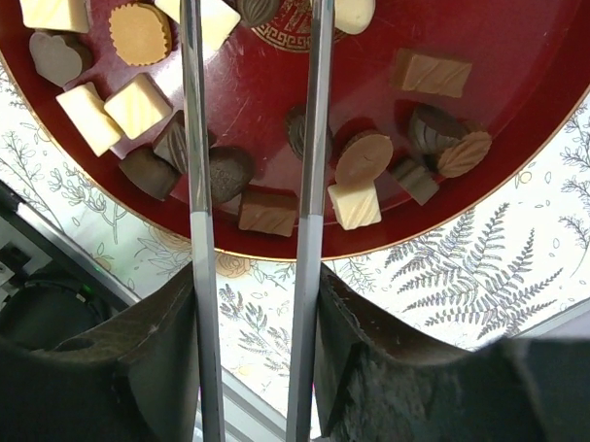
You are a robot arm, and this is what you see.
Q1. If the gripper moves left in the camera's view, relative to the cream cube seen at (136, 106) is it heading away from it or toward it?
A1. toward it

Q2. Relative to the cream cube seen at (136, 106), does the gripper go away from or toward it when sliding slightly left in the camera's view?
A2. toward

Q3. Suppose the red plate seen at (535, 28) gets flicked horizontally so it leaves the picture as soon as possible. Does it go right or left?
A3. right

